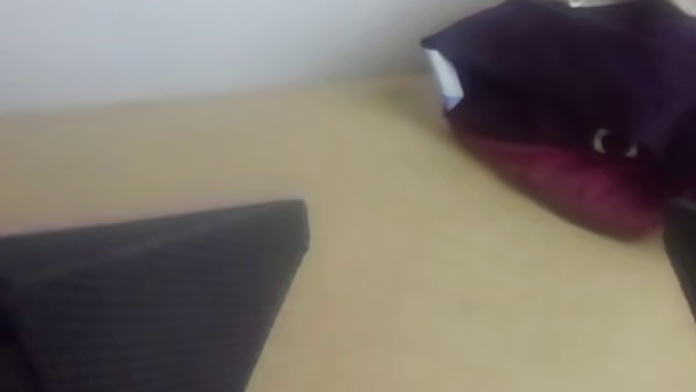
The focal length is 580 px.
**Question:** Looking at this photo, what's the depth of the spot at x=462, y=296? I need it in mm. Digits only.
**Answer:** 291

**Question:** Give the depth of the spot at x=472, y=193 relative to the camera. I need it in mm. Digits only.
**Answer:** 368

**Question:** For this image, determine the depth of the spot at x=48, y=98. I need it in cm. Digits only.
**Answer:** 79.1

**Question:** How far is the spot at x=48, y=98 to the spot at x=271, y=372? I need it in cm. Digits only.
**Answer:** 70.0

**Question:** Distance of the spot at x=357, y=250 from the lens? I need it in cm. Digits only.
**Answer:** 34.0

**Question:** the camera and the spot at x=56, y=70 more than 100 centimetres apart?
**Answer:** no

